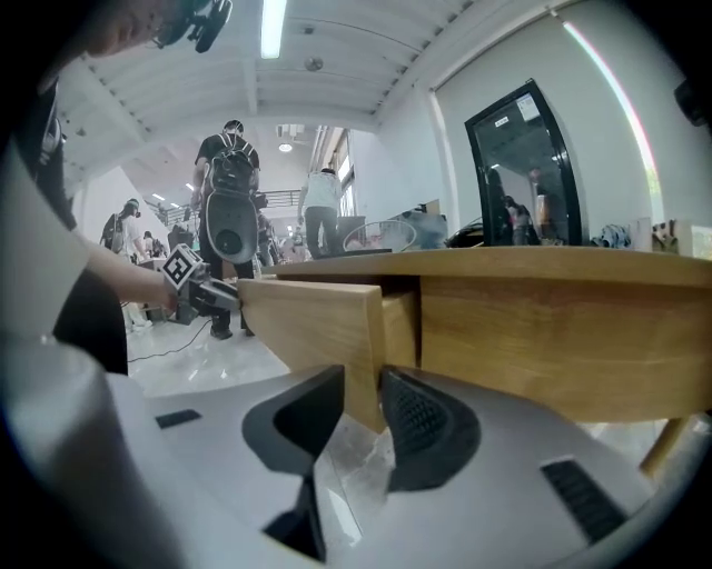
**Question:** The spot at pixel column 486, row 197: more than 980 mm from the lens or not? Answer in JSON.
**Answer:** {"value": false}

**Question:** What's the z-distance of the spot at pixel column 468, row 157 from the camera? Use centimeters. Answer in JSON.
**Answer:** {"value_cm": 130.3}

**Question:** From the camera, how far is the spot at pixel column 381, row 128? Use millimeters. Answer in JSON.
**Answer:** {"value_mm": 2280}

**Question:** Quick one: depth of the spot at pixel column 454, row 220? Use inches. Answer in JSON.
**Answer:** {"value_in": 62.7}

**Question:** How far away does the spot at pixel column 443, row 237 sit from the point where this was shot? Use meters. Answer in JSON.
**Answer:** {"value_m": 1.562}

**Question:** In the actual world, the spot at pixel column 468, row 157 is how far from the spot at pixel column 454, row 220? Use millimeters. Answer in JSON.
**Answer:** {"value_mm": 697}

